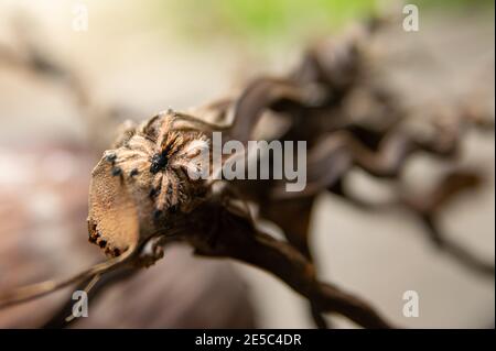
Prompt: What's your best estimate of how long the dried seed pod is (cm)? Number only.
Response: 2.5

